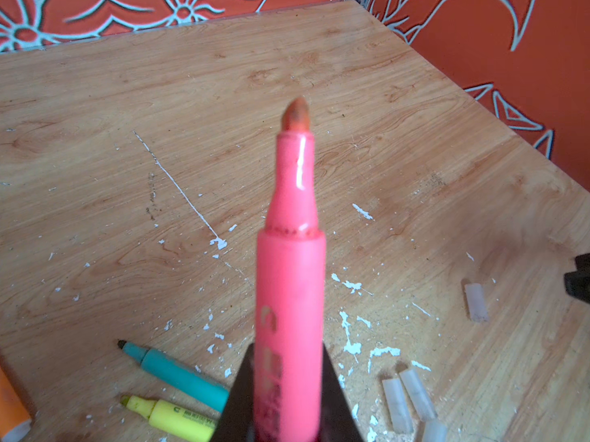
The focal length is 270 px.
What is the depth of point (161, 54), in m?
0.42
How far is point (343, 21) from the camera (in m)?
0.58
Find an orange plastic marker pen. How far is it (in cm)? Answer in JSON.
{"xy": [7, 413], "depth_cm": 18.4}
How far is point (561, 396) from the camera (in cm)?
26.7
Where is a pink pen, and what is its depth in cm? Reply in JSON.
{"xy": [290, 239], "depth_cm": 5.2}
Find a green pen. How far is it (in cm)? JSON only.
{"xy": [158, 364], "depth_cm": 21.1}
